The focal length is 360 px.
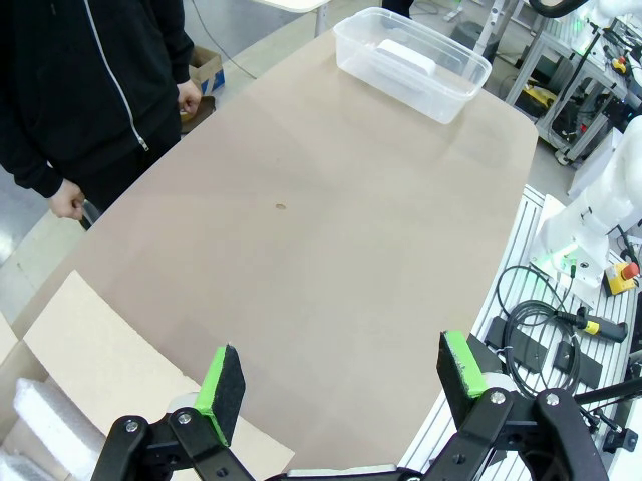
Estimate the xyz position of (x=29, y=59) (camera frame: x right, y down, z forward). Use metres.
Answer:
(-0.456, -0.289, 0.383)

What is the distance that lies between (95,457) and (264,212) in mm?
432

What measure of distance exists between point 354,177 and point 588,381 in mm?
687

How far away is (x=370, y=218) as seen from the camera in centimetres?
58.6

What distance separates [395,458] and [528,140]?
2.373 feet

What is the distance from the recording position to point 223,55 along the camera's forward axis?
83.93 inches

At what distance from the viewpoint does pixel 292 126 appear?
2.175ft

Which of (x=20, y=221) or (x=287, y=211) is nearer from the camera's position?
(x=287, y=211)

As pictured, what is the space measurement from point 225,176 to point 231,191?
35 mm

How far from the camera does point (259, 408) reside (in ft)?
1.441

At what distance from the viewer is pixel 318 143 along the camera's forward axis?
649 millimetres

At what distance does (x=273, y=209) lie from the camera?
57.6 centimetres

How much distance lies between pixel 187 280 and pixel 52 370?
23.8 cm

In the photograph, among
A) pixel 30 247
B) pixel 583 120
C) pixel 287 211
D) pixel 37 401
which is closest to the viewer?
pixel 37 401

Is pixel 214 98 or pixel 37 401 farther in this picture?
pixel 214 98

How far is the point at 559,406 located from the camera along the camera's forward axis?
7.9 centimetres

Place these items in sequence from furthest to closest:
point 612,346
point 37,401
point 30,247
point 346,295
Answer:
point 30,247, point 612,346, point 346,295, point 37,401

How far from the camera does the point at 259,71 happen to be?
2.103m

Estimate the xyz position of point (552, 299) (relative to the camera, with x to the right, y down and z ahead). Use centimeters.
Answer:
(53.7, 13.0, 71.2)

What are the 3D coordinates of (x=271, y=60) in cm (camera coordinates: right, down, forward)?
(-31.4, -119.9, 217.3)

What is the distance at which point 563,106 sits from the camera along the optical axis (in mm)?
1667

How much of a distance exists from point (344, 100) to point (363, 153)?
0.488ft
